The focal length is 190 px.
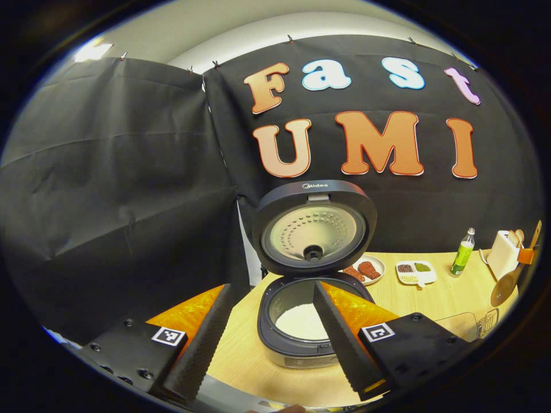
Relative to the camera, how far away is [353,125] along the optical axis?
26.39 inches

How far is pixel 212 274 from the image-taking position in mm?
989

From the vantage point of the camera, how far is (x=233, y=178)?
1036 millimetres

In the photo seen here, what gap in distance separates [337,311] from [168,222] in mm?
793

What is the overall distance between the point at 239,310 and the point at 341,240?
41.8 cm

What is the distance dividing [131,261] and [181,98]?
97.0cm

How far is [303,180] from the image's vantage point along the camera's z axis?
2.823 ft

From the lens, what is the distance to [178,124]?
2.505 ft

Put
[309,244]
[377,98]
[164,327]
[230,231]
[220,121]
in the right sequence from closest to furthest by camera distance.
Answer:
[164,327]
[309,244]
[377,98]
[220,121]
[230,231]

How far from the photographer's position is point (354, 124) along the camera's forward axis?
26.26 inches

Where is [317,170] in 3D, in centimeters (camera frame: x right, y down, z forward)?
(19.5, -18.9, 81.2)

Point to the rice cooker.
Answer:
[301, 321]

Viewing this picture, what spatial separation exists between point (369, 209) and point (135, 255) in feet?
2.555

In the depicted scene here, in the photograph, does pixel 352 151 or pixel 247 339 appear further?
pixel 352 151

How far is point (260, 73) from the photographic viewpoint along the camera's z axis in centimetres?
74.2

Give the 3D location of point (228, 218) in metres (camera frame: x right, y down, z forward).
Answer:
(-0.288, 0.087, 1.103)

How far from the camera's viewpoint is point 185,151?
818mm

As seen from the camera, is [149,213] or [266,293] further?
[149,213]
